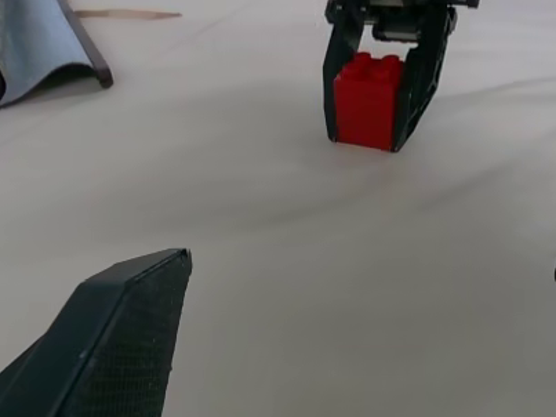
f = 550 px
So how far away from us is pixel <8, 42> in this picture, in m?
0.427
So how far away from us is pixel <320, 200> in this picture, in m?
0.260
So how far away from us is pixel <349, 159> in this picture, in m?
0.287
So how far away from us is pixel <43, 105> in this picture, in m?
0.366
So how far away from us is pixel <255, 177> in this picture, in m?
0.281
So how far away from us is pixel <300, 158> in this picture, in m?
0.292
